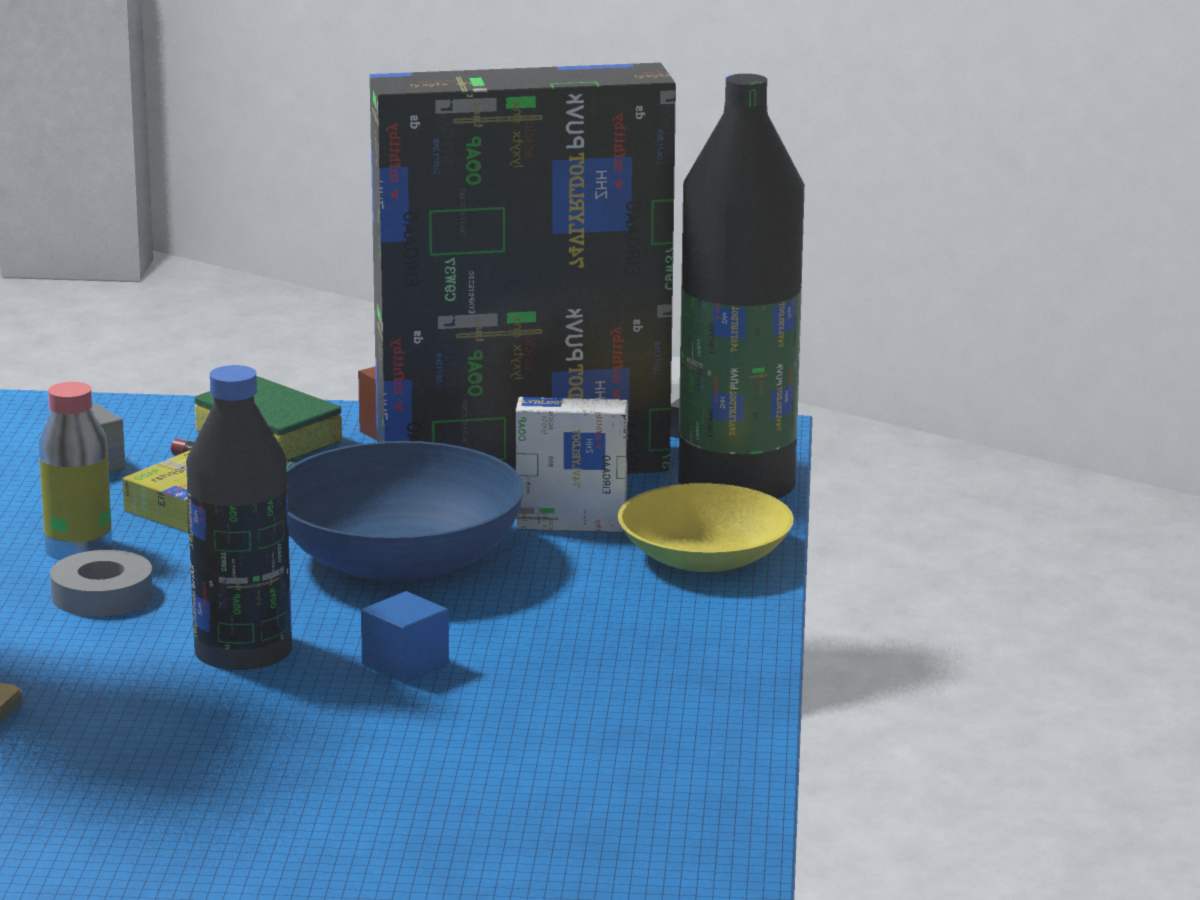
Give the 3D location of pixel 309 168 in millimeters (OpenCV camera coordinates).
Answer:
(-478, -463, 5430)

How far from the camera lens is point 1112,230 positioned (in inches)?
182.73

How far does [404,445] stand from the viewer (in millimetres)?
2394

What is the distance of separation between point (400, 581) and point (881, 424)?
271.3 centimetres

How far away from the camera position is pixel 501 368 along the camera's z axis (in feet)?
7.982

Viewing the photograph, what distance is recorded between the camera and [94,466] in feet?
7.566

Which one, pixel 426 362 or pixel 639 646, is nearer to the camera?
pixel 639 646

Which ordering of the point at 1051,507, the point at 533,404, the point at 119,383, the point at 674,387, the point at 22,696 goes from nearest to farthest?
1. the point at 22,696
2. the point at 533,404
3. the point at 674,387
4. the point at 1051,507
5. the point at 119,383

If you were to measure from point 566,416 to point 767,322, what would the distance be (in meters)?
0.163

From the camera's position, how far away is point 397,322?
240.6 cm

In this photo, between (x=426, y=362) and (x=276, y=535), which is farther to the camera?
(x=426, y=362)

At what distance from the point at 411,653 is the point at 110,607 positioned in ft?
0.761

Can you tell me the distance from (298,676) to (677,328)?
2995 millimetres

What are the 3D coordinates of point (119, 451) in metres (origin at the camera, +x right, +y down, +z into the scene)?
(-0.361, 0.001, 2.477)

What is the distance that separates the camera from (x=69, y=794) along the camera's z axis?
6.572ft

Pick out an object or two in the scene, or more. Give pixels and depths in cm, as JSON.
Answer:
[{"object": "bottle", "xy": [741, 301], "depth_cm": 237.0}, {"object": "bowl", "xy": [401, 506], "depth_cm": 238.7}]

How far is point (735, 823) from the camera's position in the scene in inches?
77.74

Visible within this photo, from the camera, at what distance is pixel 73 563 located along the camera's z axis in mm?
2276
